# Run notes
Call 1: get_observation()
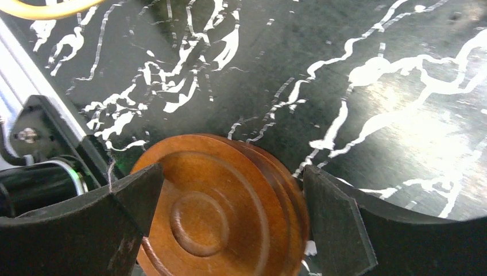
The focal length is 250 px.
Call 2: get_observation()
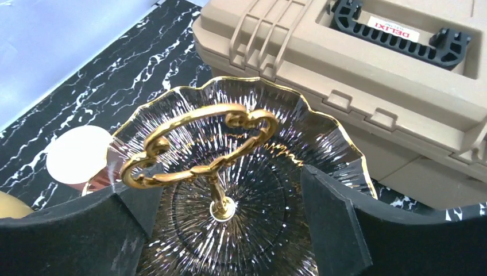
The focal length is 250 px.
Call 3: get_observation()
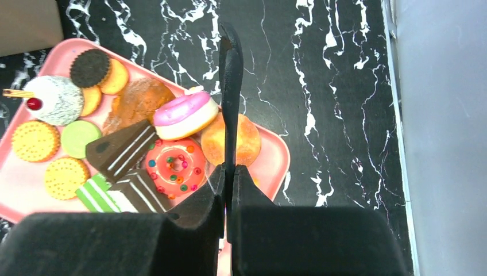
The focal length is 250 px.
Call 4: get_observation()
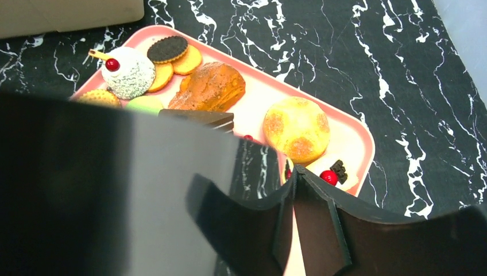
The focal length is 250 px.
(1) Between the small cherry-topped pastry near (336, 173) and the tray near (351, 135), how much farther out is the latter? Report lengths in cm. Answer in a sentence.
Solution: The additional distance from the camera to the tray near (351, 135), beyond the small cherry-topped pastry near (336, 173), is 4.5 cm.
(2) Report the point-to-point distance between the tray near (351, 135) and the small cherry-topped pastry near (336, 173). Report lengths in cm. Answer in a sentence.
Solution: A straight line from the tray near (351, 135) to the small cherry-topped pastry near (336, 173) would be 6.5 cm long.
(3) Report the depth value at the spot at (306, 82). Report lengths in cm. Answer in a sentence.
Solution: Along the camera's viewing axis, the spot at (306, 82) is 29.5 cm out.
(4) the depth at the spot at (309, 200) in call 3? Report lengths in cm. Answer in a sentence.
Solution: The camera's distance to the spot at (309, 200) in call 3 comes out to 30.5 cm.
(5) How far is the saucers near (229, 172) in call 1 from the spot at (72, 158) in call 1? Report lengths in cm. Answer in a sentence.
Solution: The vector from the saucers near (229, 172) in call 1 to the spot at (72, 158) in call 1 has a length of 17.6 cm.
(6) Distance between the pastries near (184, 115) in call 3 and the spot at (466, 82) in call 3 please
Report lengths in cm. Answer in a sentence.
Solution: The pastries near (184, 115) in call 3 and the spot at (466, 82) in call 3 sit about 28.8 cm from each other.
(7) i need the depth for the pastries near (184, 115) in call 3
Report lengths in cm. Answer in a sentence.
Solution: The estimated depth of the pastries near (184, 115) in call 3 from the camera is 23.3 cm.
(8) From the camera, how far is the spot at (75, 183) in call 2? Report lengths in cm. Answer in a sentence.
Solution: From where the picture was taken, the spot at (75, 183) in call 2 is about 30.1 cm away.
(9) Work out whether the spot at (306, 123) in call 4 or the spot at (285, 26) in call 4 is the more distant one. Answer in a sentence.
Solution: In terms of distance to the camera, between the spot at (306, 123) in call 4 and the spot at (285, 26) in call 4 the larger belongs to the spot at (285, 26) in call 4.
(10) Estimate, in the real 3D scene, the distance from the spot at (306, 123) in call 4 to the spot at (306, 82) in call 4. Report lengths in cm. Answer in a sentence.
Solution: The Euclidean distance from the spot at (306, 123) in call 4 to the spot at (306, 82) in call 4 measures 8.5 cm.
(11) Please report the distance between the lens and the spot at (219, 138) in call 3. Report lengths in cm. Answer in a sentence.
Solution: The spot at (219, 138) in call 3 appears at a camera distance of 26.4 cm.
